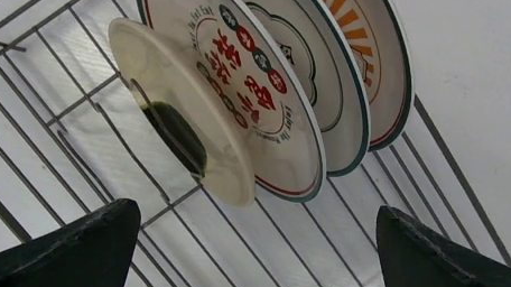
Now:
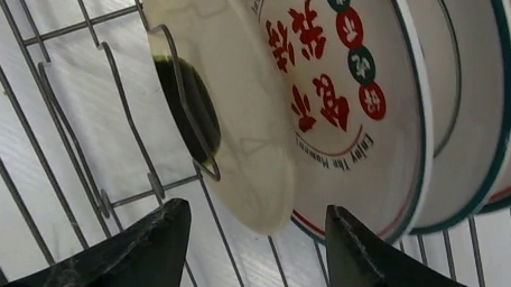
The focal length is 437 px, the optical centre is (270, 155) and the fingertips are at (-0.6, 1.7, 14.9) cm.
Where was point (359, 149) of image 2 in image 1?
[287, 119]
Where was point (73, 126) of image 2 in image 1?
[99, 176]
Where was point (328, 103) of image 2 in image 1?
[259, 95]
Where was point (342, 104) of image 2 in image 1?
[265, 92]
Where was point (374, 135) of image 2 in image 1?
[289, 104]
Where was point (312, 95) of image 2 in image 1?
[248, 94]
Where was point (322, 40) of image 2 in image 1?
[236, 53]
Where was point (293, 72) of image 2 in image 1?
[232, 82]
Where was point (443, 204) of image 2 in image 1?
[343, 148]
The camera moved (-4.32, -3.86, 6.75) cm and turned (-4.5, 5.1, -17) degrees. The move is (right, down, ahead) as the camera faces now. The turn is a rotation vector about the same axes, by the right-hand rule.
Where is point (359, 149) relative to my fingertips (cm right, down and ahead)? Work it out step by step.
Match in image 1: (287, 119)
Lens distortion: small
Without the rotation = (287, 119) rotated by (4.5, -5.1, 17) degrees = (264, 86)
Disparity in x = 264 - 359 = -95 px
Pixels from centre = 264 - 270 = -6 px
Depth = (focal length * move right - pixels from centre * move ahead) / disparity = (437 * (-4.32) - (-6) * 6.75) / (-95) = (-1887.84 - (-40.5)) / (-95) = -1847.34 / (-95) = 19.4 cm
Right of the camera = (x - centre x) * depth / focal length = (359 - 270) * 19.4 / 437 = 4.0 cm
Down from the camera = (y - centre y) * depth / focal length = (149 - 155) * 19.4 / 437 = -0.3 cm
Offset = (right, down, depth) - fingertips = (4.0, -0.3, 19.4) - (-0.6, 1.7, 14.9) = (4.6, -2.0, 4.5) cm
Between the fingers? no
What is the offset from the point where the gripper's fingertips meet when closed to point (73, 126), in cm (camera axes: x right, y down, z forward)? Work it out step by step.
Match in image 1: (99, 176)
Lens distortion: small
Without the rotation = (99, 176) rotated by (4.5, -5.1, 17) degrees = (59, 83)
Disparity in y = 83 - 126 = -43 px
Pixels from centre = 83 - 155 = -72 px
Depth = (focal length * move down - pixels from centre * move ahead) / disparity = (437 * (-3.86) - (-72) * 6.75) / (-43) = (-1686.82 - (-486)) / (-43) = -1200.82 / (-43) = 27.9 cm
Right of the camera = (x - centre x) * depth / focal length = (73 - 270) * 27.9 / 437 = -12.6 cm
Down from the camera = (y - centre y) * depth / focal length = (126 - 155) * 27.9 / 437 = -1.9 cm
Offset = (right, down, depth) - fingertips = (-12.6, -1.9, 27.9) - (-0.6, 1.7, 14.9) = (-12.0, -3.6, 13.0) cm
Between the fingers? no
